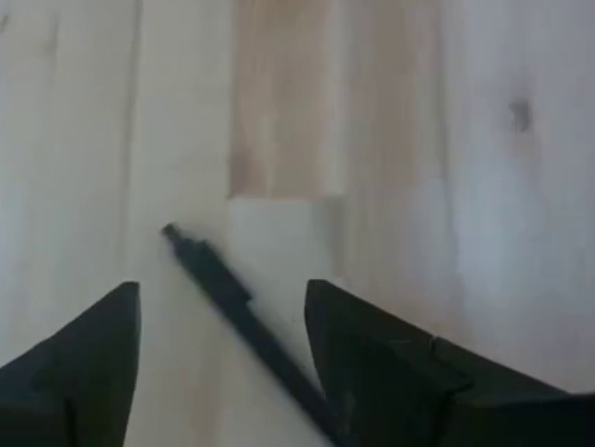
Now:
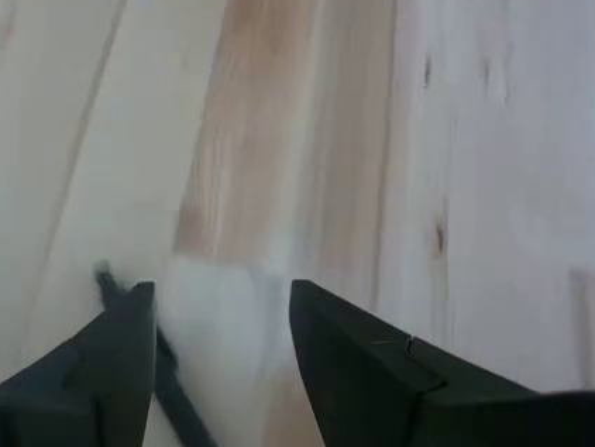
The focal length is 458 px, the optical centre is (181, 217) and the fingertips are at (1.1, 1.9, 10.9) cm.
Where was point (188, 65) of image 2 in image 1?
[212, 13]
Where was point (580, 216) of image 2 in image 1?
out of view
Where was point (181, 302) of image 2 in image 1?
[246, 241]
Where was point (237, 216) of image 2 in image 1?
[286, 148]
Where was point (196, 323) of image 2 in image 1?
[264, 257]
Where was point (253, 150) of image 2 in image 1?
[290, 78]
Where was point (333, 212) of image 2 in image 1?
[387, 119]
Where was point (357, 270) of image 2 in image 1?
[424, 172]
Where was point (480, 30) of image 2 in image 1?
out of view
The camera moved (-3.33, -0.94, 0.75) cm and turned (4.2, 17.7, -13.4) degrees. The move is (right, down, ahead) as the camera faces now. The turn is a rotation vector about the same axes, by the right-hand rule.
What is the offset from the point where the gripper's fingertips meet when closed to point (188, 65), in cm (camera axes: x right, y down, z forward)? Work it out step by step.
In image 1: (212, 13)
Lens distortion: small
With the camera's turn undone = (212, 13) rotated by (-4.2, -17.7, 13.4) degrees = (113, 46)
Shift in x = 113 − 188 = -75 px
Pixels from centre = 113 − 181 = -68 px
Depth = (focal length × move right − pixels from centre × move ahead) / shift = (458 × (-3.33) − (-68) × 0.75) / (-75) = (-1525.14 − (-51)) / (-75) = -1474.14 / (-75) = 19.7 cm
Right of the camera = (x − centre x) × depth / focal length = (188 − 181) × 19.7 / 458 = 0.3 cm
Down from the camera = (y − centre y) × depth / focal length = (65 − 217) × 19.7 / 458 = -6.5 cm
Offset = (right, down, depth) − fingertips = (0.3, -6.5, 19.7) − (1.1, 1.9, 10.9) = (-0.8, -8.4, 8.8) cm
Is that point where the fingertips would close? no
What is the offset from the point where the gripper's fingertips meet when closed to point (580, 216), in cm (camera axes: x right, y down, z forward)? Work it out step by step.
In image 1: out of view, so can't triangulate
Depth by eye ≈ 18.5 cm
Right of the camera ≈ 16.3 cm
Down from the camera ≈ 0.0 cm
Offset = (right, down, depth) − fingertips = (16.3, 0.0, 18.5) − (1.1, 1.9, 10.9) = (15.2, -1.9, 7.6) cm
Is that point where the fingertips would close? no
